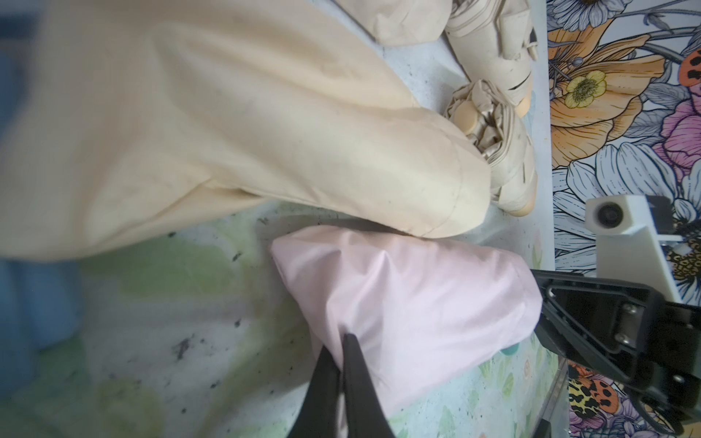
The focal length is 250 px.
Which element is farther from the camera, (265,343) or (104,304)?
(265,343)

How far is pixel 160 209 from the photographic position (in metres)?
0.055

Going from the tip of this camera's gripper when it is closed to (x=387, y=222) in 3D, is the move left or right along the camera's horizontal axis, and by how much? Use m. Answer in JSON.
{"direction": "right", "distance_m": 0.018}

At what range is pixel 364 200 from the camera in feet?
0.287

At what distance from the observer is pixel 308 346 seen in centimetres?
10.7

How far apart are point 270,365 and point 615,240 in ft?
0.995

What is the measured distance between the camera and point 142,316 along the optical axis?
71mm

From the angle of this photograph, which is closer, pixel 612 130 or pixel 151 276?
pixel 151 276

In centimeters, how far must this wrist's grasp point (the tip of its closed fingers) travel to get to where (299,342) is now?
2.1

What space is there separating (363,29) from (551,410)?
58.5 cm

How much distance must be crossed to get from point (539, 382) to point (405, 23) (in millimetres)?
479

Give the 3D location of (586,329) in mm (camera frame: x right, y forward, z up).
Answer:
(190, 191, -85)

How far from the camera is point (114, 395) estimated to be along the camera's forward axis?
67mm

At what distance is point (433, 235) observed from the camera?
0.119 m

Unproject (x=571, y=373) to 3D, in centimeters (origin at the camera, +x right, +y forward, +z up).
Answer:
(47.4, 50.8, -31.3)

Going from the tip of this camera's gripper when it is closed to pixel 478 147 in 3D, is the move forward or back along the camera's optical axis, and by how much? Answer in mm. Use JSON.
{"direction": "forward", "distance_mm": 63}

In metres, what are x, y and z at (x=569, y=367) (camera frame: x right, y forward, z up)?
(0.472, 0.511, -0.303)

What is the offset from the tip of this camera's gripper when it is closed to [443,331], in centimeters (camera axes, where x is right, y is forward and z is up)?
(4.2, 0.8, 0.3)

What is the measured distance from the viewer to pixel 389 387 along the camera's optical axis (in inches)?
3.37

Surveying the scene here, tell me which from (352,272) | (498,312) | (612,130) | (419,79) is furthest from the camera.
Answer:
(612,130)

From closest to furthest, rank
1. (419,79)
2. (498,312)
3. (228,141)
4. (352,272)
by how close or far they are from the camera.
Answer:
(228,141) → (352,272) → (498,312) → (419,79)

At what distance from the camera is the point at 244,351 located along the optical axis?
9.0 cm

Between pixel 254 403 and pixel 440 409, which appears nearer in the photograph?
pixel 254 403

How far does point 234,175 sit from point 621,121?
2.194 ft

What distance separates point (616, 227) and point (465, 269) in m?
0.211

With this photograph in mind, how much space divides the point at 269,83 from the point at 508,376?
1.176ft

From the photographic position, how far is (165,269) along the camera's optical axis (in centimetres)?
7.5
